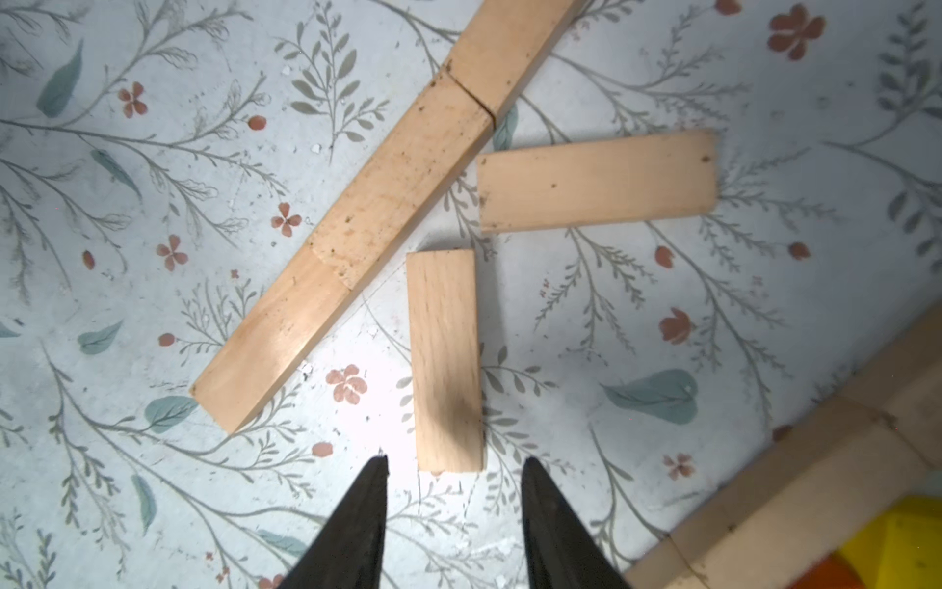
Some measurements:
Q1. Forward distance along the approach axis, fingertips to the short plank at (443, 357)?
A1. 1.3 in

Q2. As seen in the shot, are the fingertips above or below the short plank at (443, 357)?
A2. below

